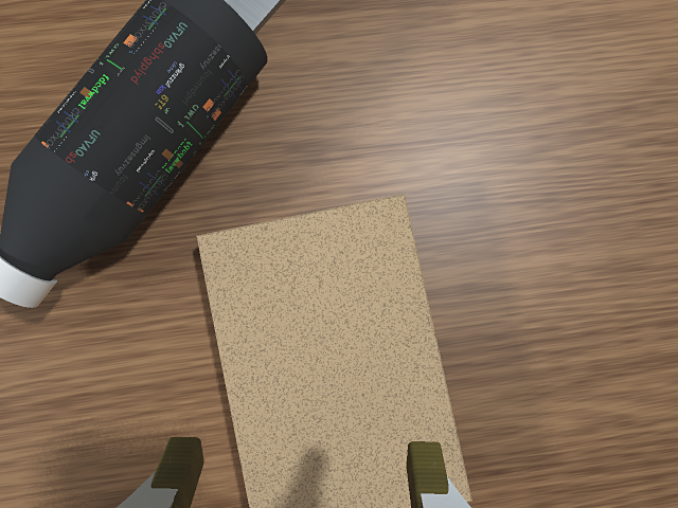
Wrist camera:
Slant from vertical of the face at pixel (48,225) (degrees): 57
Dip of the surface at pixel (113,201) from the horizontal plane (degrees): 51
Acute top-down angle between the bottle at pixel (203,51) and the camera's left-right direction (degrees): 53
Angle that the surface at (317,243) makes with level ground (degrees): 0
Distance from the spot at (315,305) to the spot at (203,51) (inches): 5
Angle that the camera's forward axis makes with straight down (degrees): 5
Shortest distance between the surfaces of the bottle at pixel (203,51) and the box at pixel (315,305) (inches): 1
